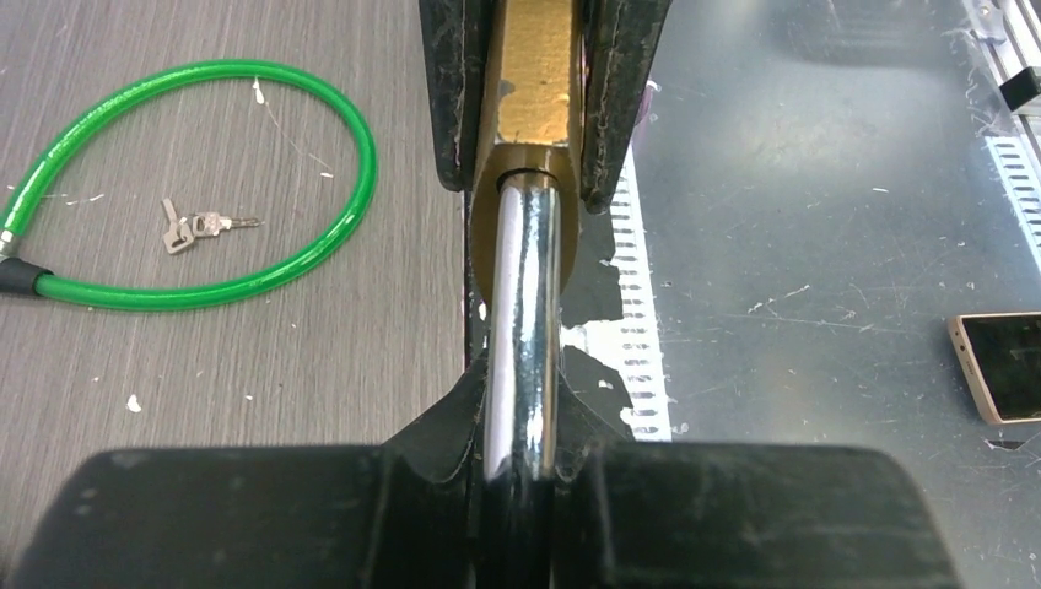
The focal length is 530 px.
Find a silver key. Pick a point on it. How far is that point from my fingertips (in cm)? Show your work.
Where the fingertips would meet: pixel (509, 361), depth ≈ 14.9 cm
Silver key: pixel (208, 223), depth ≈ 34.3 cm
Ahead = object depth − fingertip depth = 34.3 − 14.9 = 19.4 cm
Right of the fingertips ≈ -20.0 cm
Down from the fingertips ≈ -6.5 cm
Distance = √(ahead² + right² + down²) = √(19.4² + (-20.0)² + (-6.5)²) = 28.6 cm
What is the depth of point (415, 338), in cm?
33.9
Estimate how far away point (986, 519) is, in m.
0.35
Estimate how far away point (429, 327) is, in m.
0.34
